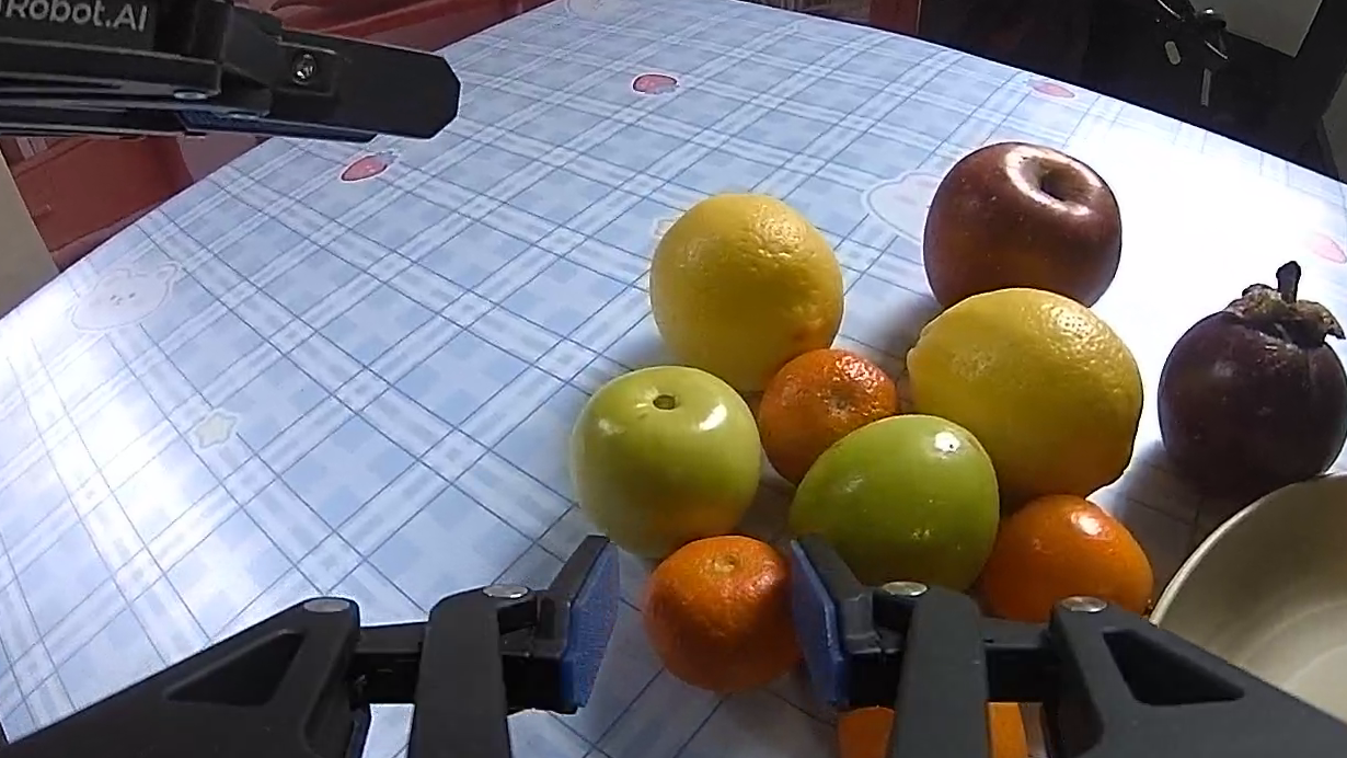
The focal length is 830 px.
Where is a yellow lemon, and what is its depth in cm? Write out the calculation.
Position in the image: (747, 285)
Edges: (662, 338), (822, 237)
Size in pixels = √((822 - 662)² + (338 - 237)²) = 189 px
True size ≈ 5.3 cm
Depth = focal length · true size / size in pixels = 830 · 5.3 / 189 = 23.3 cm
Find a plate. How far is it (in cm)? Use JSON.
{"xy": [1289, 590], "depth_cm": 16.5}
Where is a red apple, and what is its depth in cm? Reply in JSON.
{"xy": [1021, 215], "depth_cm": 22.2}
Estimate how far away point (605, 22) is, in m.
0.513
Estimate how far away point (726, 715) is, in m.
0.168
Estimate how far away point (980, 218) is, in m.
0.228
